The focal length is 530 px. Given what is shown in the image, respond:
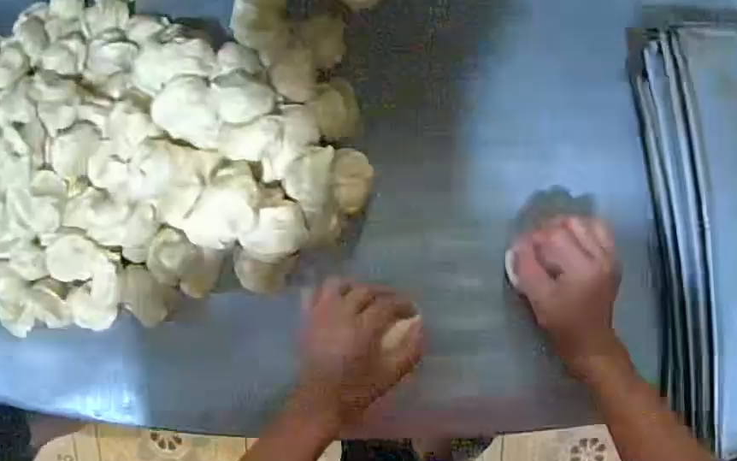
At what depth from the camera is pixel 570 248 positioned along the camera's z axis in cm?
44.3

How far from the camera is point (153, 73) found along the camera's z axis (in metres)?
0.447

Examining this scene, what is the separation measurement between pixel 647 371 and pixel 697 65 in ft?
1.129

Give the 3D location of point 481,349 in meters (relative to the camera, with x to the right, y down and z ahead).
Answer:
(0.137, 0.149, 0.630)

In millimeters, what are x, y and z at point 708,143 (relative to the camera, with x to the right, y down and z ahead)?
(320, -83, 418)

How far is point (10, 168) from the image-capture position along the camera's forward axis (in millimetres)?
448

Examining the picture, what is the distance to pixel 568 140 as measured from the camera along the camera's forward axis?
0.550 meters

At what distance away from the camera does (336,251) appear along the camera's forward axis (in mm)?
515

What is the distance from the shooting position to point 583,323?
1.454ft

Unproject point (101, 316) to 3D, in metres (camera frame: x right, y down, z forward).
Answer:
(-0.282, 0.089, 0.495)

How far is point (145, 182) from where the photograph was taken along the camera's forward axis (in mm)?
444

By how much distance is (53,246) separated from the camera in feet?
1.532

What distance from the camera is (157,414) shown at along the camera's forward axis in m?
0.515
